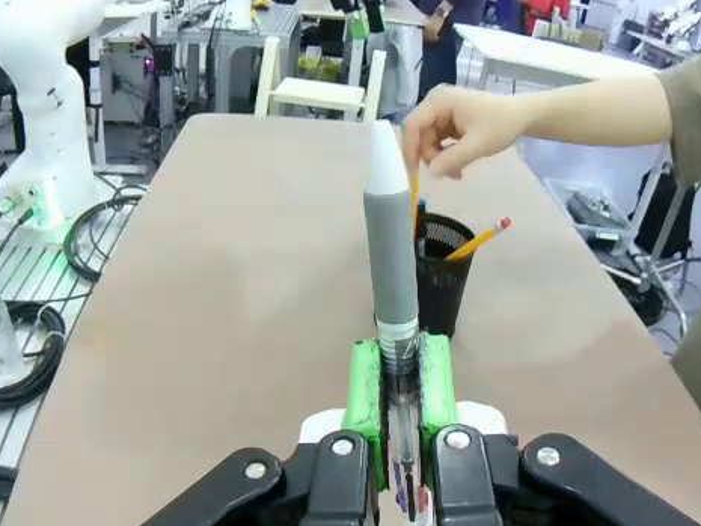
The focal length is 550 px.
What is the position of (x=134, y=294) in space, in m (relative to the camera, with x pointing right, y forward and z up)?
(-0.214, 0.515, -0.031)

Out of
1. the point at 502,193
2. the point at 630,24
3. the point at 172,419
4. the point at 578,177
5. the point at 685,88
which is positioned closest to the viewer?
the point at 172,419

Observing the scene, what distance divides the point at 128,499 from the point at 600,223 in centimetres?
243.4

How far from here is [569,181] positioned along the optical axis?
2886mm

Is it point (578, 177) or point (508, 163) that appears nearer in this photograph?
point (508, 163)

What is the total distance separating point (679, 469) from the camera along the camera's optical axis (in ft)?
1.26

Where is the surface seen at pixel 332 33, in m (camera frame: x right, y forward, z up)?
(-0.153, 3.771, 1.671)

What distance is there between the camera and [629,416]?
43.7cm

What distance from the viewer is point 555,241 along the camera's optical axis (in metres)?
0.69

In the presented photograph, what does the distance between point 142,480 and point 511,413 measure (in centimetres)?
29.7

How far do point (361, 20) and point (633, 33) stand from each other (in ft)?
18.82

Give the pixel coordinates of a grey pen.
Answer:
(392,232)

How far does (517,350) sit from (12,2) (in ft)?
2.52

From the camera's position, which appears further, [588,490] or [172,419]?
[172,419]

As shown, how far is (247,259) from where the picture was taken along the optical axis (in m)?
0.58

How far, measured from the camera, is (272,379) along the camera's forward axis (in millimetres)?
445

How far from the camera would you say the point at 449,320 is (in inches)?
19.11

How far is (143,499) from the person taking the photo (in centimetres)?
33.3
